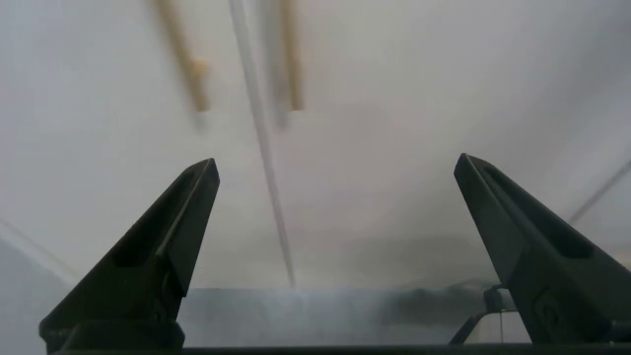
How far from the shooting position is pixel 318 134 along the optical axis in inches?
11.78

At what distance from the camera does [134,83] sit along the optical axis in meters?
0.251

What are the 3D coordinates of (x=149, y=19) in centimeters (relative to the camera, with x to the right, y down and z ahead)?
(-11.3, -11.0, 21.4)

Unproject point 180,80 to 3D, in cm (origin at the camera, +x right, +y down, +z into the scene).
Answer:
(-10.6, -8.0, 25.1)

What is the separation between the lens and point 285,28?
220mm

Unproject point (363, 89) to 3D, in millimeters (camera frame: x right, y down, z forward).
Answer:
(39, -76, 261)

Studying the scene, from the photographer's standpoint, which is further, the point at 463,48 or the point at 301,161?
the point at 301,161

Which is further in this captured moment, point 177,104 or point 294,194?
point 294,194

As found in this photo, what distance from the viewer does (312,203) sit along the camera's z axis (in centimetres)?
38.6

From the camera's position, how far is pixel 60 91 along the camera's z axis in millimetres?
255

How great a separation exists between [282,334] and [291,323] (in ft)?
0.090

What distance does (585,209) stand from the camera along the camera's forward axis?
41.1 cm

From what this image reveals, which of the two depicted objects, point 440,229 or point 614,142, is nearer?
point 614,142

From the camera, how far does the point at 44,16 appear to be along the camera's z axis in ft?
0.690

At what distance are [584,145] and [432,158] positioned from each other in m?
0.153

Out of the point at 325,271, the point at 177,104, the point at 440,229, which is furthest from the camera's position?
the point at 325,271

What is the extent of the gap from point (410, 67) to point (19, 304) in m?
0.688

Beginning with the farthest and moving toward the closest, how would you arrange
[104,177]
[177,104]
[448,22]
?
[104,177] > [177,104] > [448,22]

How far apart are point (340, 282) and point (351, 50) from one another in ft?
1.490

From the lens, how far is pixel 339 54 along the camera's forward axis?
237 mm

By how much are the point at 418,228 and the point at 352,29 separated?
11.77 inches

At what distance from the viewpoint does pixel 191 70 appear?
244 mm

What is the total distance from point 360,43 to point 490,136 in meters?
0.166
